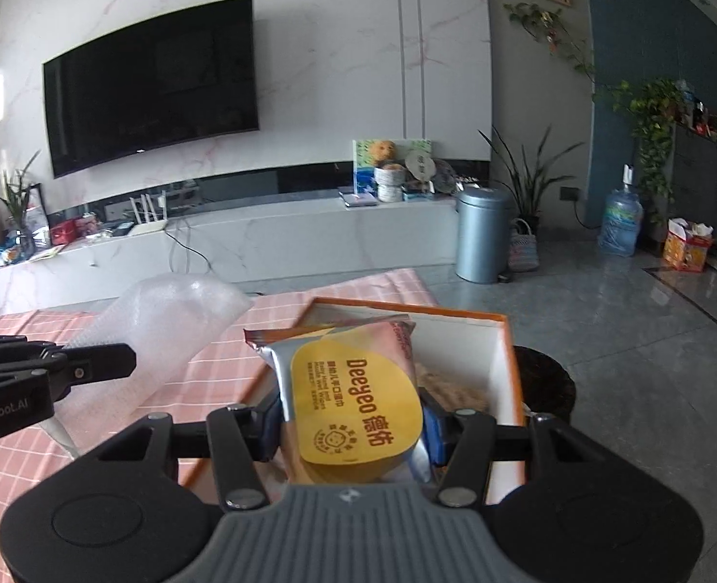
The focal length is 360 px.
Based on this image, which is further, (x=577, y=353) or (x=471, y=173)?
(x=471, y=173)

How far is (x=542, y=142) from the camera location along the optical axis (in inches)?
68.97

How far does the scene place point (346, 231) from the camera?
5.319ft

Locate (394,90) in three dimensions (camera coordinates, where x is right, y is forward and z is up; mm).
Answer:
(178, 1589, 992)

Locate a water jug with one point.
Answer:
(621, 220)

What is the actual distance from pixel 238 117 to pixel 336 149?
0.51 meters

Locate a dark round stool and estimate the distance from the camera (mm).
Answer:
(546, 378), 697 mm

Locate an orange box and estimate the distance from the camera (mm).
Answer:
(508, 349), 320 mm

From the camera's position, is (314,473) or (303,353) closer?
(314,473)

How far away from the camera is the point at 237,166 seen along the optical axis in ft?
5.42

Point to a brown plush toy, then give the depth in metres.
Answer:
(449, 393), 0.341 metres

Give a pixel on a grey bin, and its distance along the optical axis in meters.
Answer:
(481, 233), 1.496 meters

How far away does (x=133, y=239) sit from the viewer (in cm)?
146.2

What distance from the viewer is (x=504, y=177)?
1.86 m

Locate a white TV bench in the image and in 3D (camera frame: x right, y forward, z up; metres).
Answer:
(261, 243), at (-0.436, 1.586, 0.220)

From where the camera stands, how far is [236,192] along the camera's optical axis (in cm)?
171.6

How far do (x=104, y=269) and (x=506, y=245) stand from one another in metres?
1.95

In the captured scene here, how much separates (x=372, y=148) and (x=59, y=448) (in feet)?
5.46

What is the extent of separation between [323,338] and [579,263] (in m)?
2.08

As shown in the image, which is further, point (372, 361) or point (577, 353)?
point (577, 353)

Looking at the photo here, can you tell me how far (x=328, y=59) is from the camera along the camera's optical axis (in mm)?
1477

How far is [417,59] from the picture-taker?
152.2 cm

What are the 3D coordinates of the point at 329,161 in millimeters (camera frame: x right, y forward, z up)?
(-144, 1714, 645)
